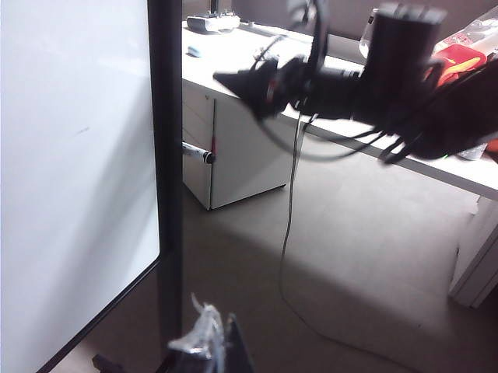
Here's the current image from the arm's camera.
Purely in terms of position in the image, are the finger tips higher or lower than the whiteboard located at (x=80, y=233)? Lower.
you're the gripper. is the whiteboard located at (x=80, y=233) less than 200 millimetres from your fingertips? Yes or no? No.
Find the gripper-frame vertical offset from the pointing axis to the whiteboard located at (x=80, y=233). Down 148 millimetres.
